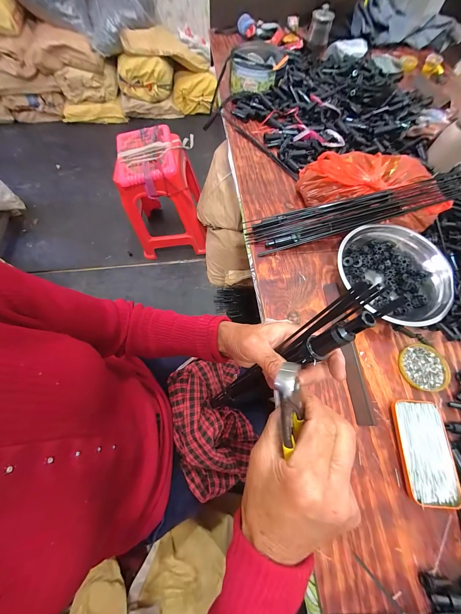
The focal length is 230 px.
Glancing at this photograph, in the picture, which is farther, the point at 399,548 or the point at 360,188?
the point at 360,188

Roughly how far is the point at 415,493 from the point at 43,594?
45.5cm

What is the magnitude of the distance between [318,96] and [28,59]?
81.57 inches

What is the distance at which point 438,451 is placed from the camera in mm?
369

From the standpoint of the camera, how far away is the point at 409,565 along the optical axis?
0.33 metres

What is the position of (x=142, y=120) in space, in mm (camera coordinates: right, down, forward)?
(-751, -1593, 1960)

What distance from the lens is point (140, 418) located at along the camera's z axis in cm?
37.6

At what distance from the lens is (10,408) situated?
6.89 inches

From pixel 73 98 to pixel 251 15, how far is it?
1.59 m

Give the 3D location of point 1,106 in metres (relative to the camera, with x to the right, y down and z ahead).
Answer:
(-1.717, -1.503, 1.720)

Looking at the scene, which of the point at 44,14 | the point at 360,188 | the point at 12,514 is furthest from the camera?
the point at 44,14

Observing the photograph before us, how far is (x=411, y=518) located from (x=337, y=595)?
15.1 centimetres

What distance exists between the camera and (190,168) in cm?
116.3

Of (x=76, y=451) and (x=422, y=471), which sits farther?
(x=422, y=471)

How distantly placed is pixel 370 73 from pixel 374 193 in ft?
2.20

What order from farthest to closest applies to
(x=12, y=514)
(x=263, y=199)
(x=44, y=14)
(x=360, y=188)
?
(x=44, y=14), (x=263, y=199), (x=360, y=188), (x=12, y=514)

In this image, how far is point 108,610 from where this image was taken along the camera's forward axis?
479 mm

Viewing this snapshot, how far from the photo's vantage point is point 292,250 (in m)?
0.54

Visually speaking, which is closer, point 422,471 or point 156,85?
point 422,471

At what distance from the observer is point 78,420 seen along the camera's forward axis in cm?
23.0

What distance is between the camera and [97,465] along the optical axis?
0.780ft

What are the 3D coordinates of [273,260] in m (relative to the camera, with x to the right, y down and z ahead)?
(0.099, -0.105, 0.522)

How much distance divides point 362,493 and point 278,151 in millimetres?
803
